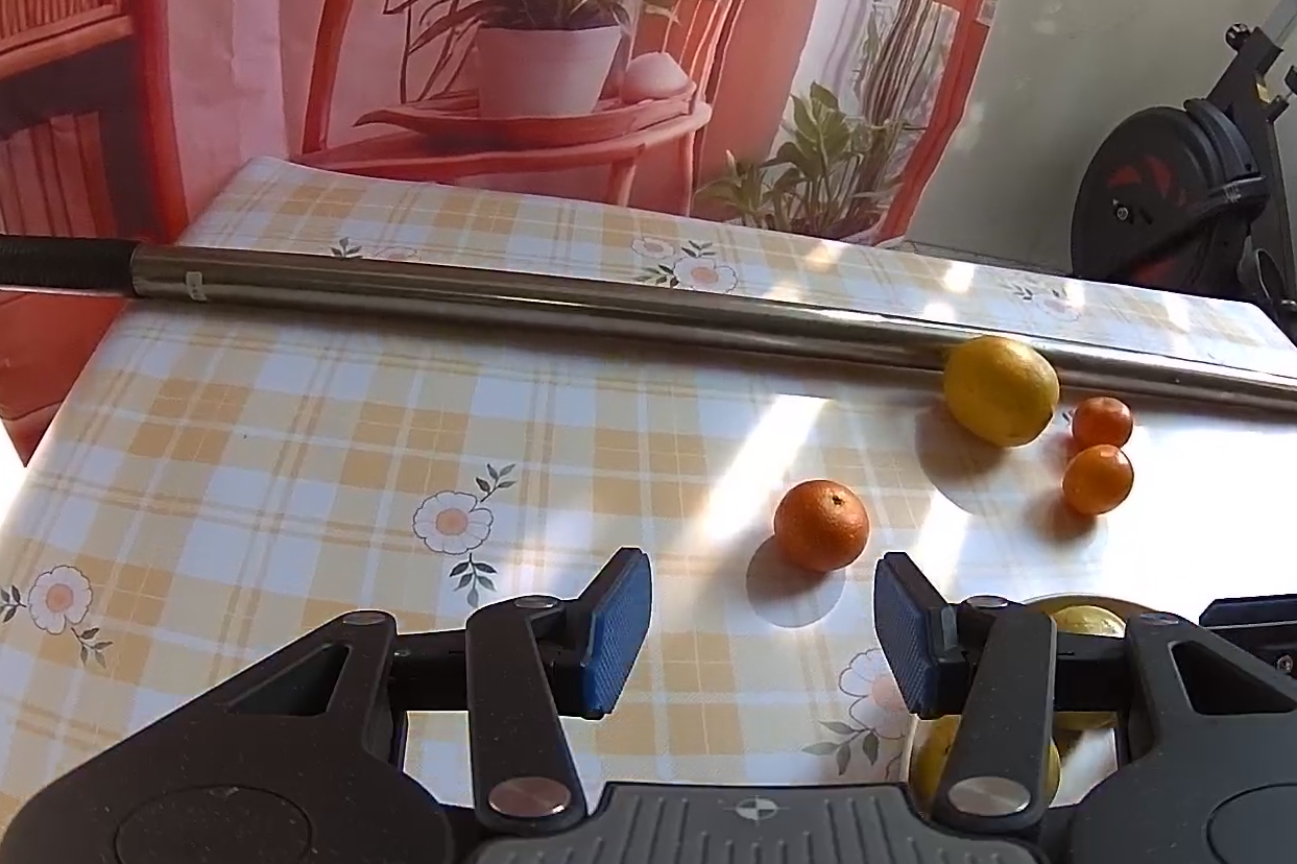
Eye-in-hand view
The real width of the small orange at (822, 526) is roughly 3.7 centimetres.
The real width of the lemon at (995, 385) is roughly 6.1 centimetres.
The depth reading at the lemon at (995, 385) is 37.7 centimetres.
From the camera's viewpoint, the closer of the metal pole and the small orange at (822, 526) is the small orange.
